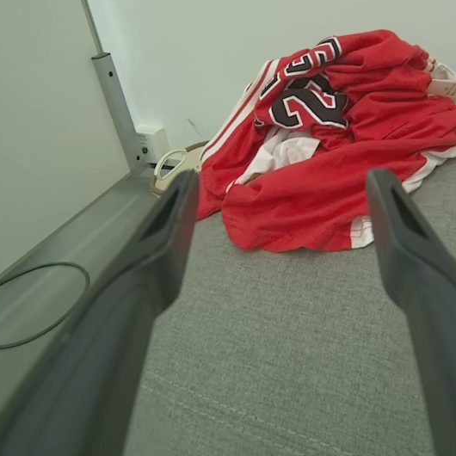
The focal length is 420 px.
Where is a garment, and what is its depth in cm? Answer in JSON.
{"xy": [336, 100], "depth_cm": 37.1}
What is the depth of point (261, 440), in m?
0.221
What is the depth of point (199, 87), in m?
0.931
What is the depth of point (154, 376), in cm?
26.9
